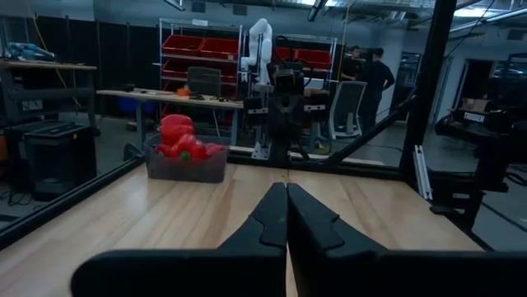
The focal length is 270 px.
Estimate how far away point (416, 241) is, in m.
0.461
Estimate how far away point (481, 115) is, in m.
0.814
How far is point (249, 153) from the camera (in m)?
0.810
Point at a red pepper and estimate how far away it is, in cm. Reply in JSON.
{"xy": [189, 151], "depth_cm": 60.3}
